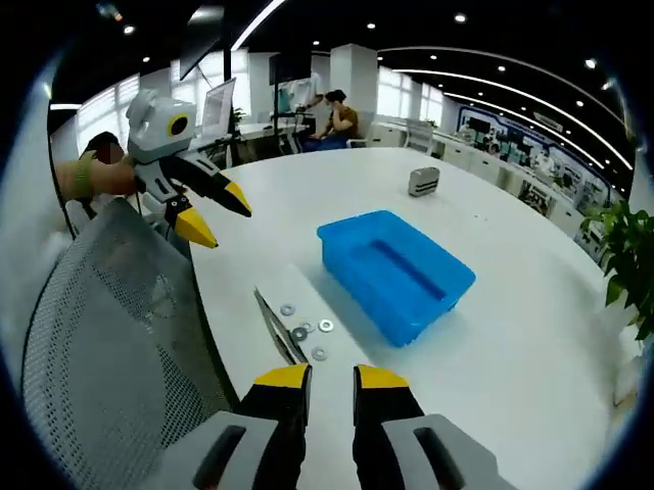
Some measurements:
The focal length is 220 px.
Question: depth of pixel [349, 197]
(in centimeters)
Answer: Roughly 46.1 cm.

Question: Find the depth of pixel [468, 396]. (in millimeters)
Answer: Roughly 148 mm.

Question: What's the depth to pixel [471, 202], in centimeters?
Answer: Roughly 51.9 cm.

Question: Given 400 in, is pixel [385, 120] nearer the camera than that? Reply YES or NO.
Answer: YES.

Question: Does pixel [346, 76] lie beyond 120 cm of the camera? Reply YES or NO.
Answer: YES.

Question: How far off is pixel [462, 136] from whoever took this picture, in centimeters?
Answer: Roughly 383.8 cm.

